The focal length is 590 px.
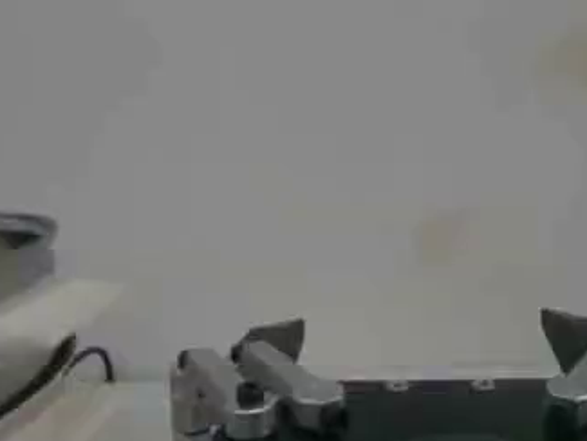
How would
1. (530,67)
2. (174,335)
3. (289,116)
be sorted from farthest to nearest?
(174,335) → (289,116) → (530,67)

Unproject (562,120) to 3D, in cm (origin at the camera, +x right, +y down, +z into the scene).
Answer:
(26.2, -9.7, 53.5)

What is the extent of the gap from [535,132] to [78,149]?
46.0 cm

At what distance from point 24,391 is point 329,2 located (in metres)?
0.406

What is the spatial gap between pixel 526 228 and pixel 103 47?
1.496ft

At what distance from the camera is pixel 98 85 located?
61.9cm

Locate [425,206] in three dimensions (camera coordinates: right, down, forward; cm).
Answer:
(13.3, -1.4, 58.1)

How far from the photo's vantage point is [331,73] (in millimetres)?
569

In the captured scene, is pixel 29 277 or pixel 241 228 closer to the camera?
pixel 29 277

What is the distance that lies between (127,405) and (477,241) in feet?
1.260

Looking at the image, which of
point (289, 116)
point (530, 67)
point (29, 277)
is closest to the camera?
point (29, 277)

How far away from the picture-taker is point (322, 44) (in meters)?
0.564

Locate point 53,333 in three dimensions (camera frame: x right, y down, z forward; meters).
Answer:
(-0.106, 0.050, 0.291)

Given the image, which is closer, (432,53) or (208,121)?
(432,53)

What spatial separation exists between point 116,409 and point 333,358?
0.216m

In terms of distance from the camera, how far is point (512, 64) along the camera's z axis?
0.533 m

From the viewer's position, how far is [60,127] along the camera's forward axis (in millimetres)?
636

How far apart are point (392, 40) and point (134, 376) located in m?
0.447

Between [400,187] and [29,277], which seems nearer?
[29,277]

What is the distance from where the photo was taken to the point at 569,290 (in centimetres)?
57.1

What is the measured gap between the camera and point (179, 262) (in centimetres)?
64.5

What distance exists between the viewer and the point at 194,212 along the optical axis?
629mm

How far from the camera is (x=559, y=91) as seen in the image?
20.88 inches
